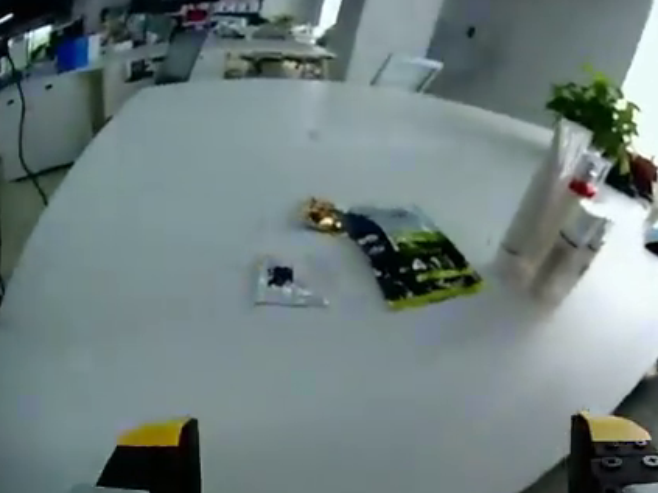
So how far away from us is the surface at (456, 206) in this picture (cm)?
The depth is 44.5 centimeters.

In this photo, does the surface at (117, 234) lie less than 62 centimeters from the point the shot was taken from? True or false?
true

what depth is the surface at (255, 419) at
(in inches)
Roughly 7.3 inches from the viewpoint.

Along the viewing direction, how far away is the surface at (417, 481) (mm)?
The depth is 160 millimeters.

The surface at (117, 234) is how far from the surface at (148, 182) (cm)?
Estimated: 11.1 centimeters.

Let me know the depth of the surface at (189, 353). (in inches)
Maybe 8.5 inches.

